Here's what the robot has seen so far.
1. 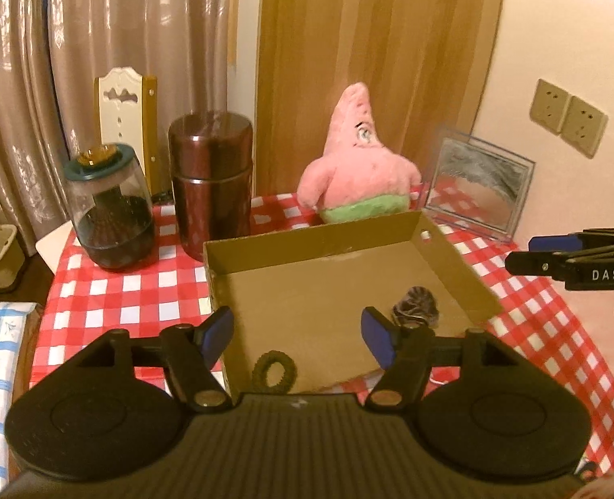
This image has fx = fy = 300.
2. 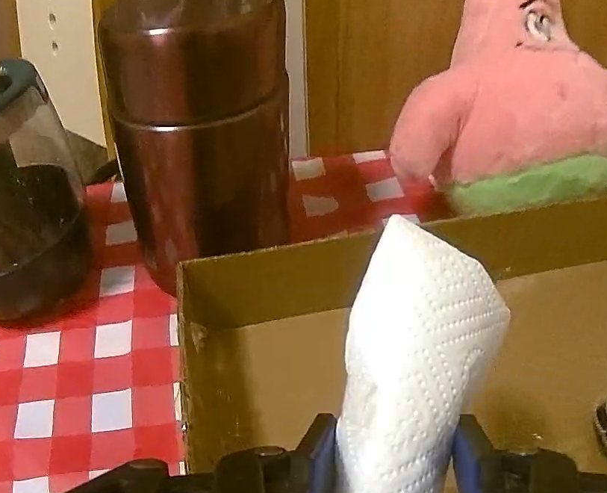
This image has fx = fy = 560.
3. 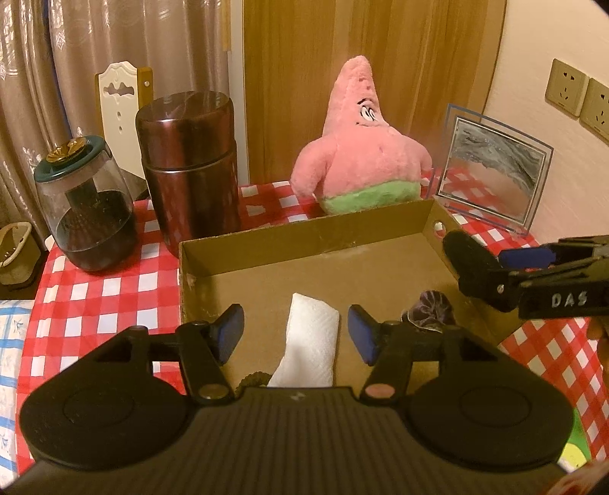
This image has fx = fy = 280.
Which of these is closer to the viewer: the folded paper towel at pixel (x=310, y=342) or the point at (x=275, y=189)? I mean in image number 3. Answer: The folded paper towel at pixel (x=310, y=342).
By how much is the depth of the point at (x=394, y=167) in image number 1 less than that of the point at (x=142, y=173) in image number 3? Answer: 36.6 centimetres.
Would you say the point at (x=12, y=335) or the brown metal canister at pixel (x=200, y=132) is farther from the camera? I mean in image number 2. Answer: The point at (x=12, y=335).
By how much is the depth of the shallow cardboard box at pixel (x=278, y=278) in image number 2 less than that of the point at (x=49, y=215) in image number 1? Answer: 83.2 centimetres.
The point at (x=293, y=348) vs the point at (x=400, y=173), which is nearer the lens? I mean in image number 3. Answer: The point at (x=293, y=348).
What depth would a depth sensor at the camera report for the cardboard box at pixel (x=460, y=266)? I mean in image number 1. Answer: 38.6 centimetres.
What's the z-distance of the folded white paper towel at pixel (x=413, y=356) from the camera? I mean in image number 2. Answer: 13.7 centimetres.
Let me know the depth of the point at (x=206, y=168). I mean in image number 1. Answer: 33.1 centimetres.
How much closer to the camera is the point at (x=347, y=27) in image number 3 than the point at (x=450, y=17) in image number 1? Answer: 6.9 centimetres.
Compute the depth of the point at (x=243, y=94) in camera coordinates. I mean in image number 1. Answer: 53.9 centimetres.
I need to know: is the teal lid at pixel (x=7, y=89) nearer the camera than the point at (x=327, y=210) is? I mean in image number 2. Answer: Yes.
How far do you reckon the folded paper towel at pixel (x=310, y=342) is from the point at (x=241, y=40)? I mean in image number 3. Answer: 38.2 centimetres.
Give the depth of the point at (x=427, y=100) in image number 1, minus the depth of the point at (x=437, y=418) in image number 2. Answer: 38.4 centimetres.
